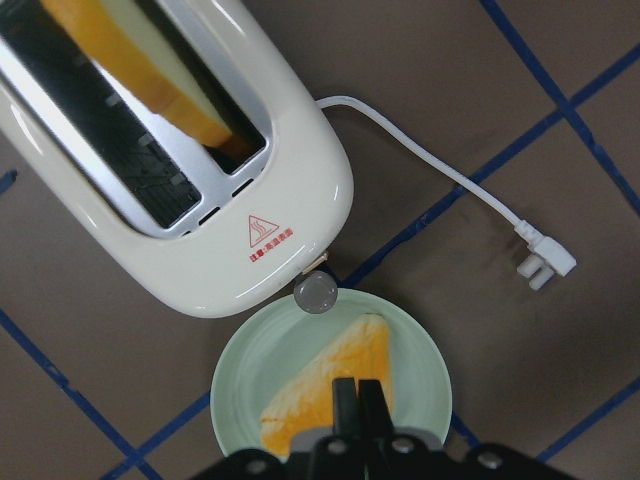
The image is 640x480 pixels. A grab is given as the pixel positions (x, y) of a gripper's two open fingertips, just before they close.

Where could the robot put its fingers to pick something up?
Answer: [[505, 242], [538, 214]]

